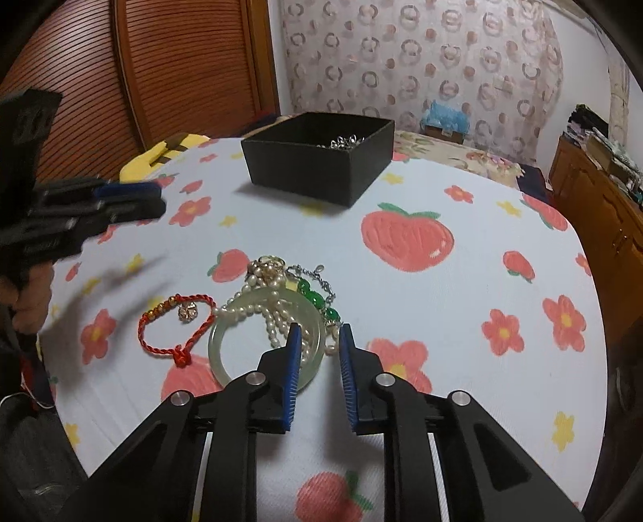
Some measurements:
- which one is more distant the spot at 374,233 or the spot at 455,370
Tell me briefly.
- The spot at 374,233 is further away.
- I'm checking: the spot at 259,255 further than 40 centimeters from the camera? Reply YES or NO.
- NO
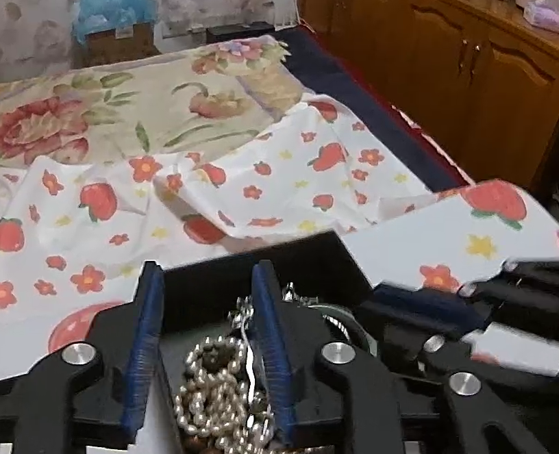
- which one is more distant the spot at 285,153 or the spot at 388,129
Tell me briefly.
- The spot at 388,129 is further away.
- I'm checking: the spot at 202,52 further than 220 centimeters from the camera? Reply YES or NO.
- NO
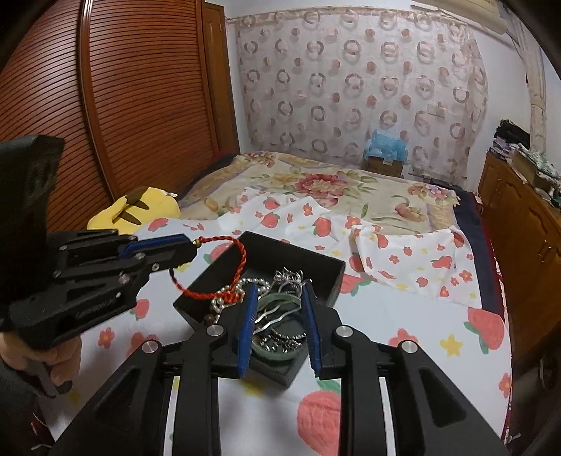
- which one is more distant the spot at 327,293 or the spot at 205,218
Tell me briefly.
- The spot at 205,218 is further away.
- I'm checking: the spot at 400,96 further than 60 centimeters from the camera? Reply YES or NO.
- YES
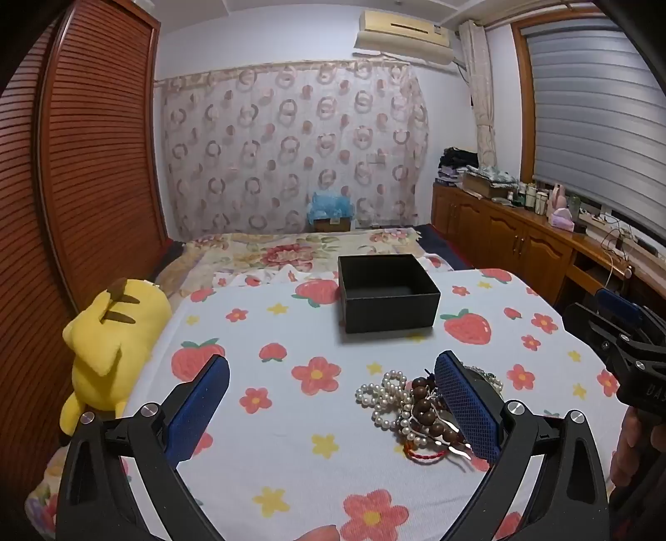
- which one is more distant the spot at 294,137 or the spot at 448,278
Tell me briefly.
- The spot at 294,137 is further away.
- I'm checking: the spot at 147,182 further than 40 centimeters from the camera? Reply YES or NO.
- YES
